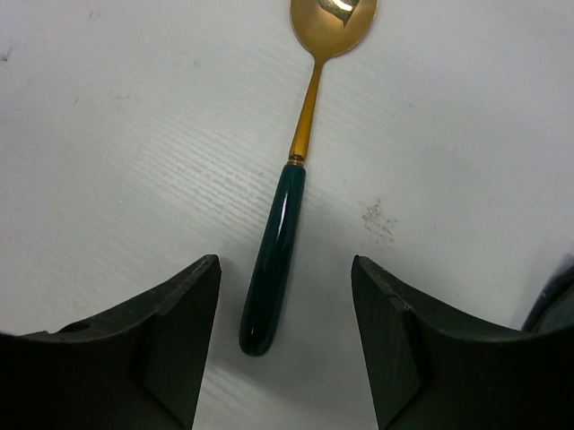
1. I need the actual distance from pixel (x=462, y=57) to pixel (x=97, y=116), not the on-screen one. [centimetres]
17.4 centimetres.
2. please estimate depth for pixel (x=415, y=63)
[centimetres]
16.6 centimetres.
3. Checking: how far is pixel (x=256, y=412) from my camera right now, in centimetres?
15.6 centimetres.
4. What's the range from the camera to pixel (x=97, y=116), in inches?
6.5 inches.
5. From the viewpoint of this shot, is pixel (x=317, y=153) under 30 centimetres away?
Yes.
